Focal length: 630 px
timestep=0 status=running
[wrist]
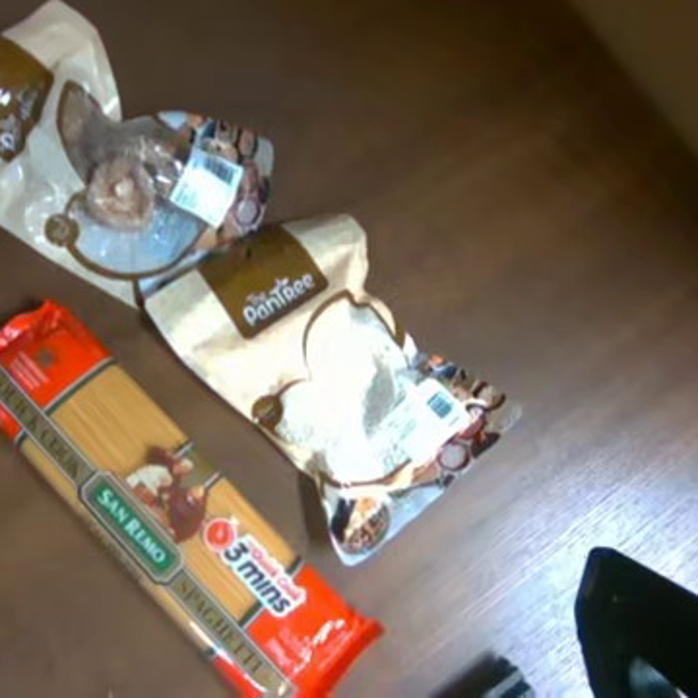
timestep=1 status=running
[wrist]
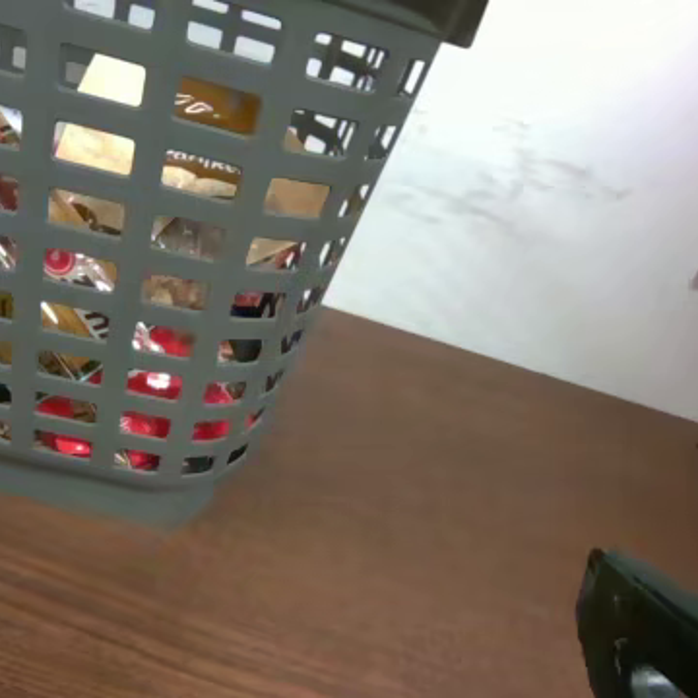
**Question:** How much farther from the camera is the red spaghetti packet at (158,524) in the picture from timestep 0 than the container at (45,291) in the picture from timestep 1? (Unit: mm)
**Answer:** 155 mm

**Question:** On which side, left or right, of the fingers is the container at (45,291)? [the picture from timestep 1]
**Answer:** left

